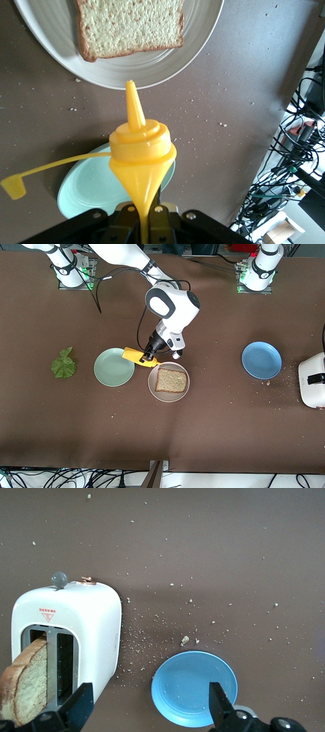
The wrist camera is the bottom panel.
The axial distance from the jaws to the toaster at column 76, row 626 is 12.0 centimetres.
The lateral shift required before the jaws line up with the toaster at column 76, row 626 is 11.5 centimetres to the left.
